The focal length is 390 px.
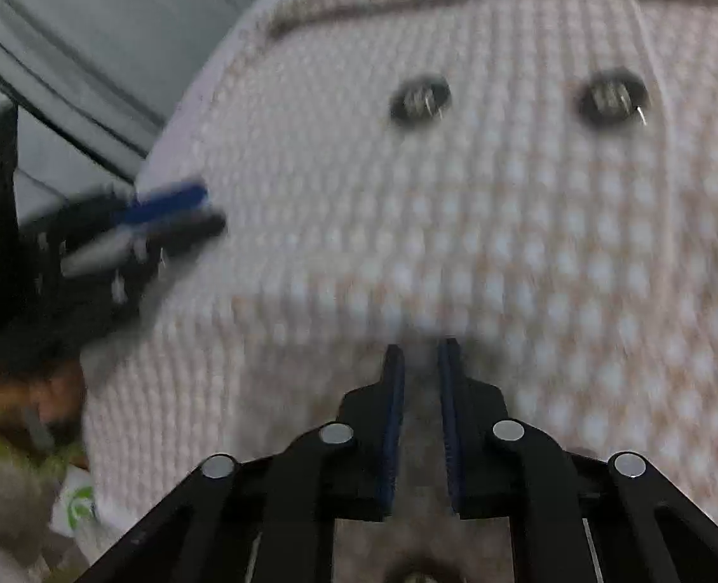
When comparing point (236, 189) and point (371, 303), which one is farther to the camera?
point (236, 189)

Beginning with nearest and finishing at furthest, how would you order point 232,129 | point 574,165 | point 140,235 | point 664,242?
1. point 664,242
2. point 574,165
3. point 140,235
4. point 232,129

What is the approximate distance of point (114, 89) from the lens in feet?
2.976

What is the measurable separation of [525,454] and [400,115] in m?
0.160

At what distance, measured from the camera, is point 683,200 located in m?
0.095

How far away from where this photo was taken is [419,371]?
0.128 m

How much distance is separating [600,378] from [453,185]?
0.090m

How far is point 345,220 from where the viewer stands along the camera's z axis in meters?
0.169

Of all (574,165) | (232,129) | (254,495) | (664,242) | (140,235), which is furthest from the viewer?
(232,129)

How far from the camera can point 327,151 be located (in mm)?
193

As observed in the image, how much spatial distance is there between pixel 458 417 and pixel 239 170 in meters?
0.203

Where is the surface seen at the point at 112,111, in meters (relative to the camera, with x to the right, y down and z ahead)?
(-0.794, -0.522, 0.935)

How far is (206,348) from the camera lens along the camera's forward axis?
0.635ft

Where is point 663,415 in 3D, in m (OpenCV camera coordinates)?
(0.086, 0.039, 0.083)

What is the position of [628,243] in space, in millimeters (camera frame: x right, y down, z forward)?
(86, -14, 102)

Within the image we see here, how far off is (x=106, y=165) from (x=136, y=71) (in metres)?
0.308

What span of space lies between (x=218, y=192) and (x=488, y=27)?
18.7 cm

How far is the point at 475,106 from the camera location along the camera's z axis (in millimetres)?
151

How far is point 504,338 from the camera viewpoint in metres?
0.117

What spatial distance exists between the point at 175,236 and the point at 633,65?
246 millimetres

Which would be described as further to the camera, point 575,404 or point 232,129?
point 232,129

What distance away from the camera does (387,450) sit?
7.9 centimetres
